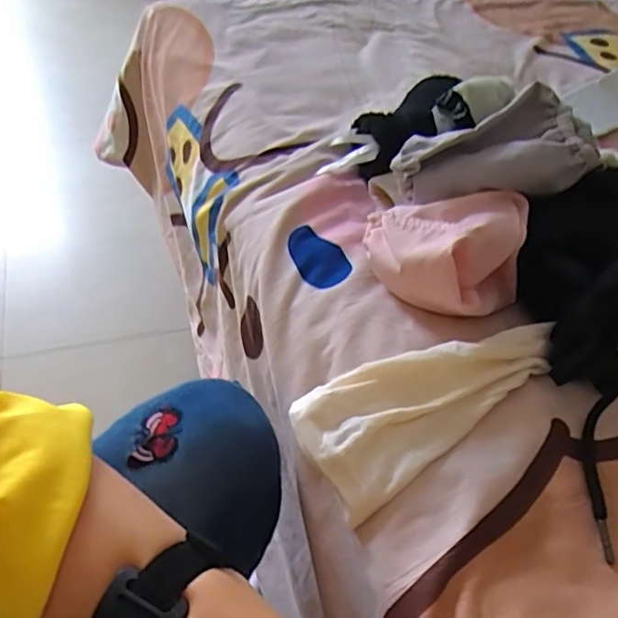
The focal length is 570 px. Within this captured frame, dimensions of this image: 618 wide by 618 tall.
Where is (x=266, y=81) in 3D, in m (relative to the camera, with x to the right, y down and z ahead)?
(-0.045, -0.238, 0.593)

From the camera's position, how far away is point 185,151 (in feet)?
1.94

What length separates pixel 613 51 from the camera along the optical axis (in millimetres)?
697

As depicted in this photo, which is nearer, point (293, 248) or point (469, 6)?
point (293, 248)

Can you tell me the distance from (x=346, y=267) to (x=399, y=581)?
0.706ft

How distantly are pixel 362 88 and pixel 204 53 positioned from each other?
18.4 cm

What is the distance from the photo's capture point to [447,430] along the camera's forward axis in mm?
328

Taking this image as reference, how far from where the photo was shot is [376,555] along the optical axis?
1.020 ft

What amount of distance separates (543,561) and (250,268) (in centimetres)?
28.6

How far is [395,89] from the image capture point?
608 mm

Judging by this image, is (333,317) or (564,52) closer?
(333,317)

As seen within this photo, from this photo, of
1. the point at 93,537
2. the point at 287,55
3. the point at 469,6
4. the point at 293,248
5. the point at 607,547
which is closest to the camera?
the point at 93,537

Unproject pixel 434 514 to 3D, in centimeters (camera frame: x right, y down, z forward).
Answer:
(6.8, 11.2, 30.8)

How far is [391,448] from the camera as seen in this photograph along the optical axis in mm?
323

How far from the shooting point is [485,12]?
759mm

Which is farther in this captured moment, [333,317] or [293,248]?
[293,248]

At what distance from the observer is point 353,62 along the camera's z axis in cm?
63.9

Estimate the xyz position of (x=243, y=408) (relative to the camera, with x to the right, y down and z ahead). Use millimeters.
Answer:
(-42, 64, 362)

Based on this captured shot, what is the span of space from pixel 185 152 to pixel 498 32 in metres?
0.43

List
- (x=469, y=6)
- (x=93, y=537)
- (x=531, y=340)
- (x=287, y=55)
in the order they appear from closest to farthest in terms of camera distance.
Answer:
(x=93, y=537) → (x=531, y=340) → (x=287, y=55) → (x=469, y=6)

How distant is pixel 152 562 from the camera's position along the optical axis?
0.824 ft

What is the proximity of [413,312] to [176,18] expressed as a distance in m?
0.51

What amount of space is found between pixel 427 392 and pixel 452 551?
0.09m
